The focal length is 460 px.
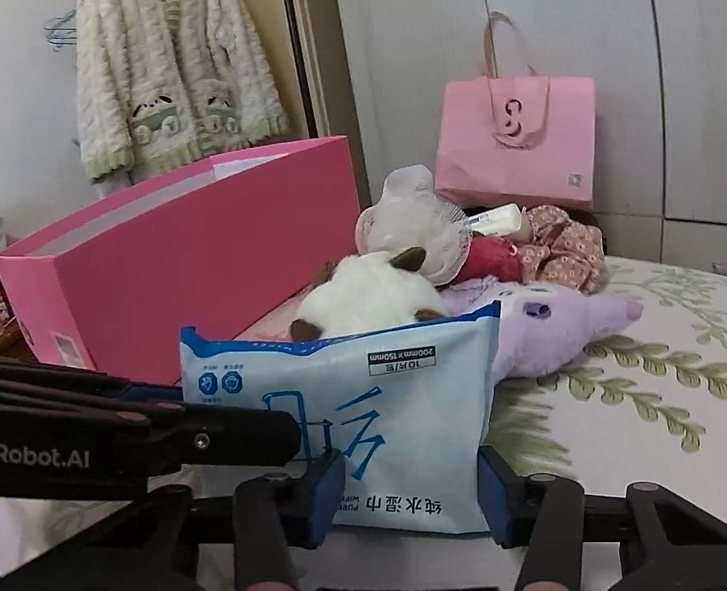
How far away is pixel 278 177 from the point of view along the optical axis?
13.68 inches

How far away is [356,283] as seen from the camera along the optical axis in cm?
21.1

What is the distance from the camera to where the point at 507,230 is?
0.317 metres

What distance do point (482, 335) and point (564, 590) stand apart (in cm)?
8.8

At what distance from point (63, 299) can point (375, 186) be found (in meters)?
0.999

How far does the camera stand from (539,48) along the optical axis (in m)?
0.839

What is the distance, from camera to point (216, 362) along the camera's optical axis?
0.155 m

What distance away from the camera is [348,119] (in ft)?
4.357

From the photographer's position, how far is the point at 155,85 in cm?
97.4

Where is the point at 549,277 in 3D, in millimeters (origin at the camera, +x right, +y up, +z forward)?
(121, 13, 290)

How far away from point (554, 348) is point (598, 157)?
33.52 inches

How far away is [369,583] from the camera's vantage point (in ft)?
0.454

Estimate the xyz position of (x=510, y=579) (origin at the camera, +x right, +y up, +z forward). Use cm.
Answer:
(4.7, -9.3, 12.8)

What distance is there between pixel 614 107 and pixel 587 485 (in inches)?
36.02

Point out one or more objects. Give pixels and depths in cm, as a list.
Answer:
- white plush toy (360, 297): 20.6 cm

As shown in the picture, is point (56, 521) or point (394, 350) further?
point (56, 521)

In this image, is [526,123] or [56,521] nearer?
[56,521]

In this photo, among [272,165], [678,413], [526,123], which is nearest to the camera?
[678,413]
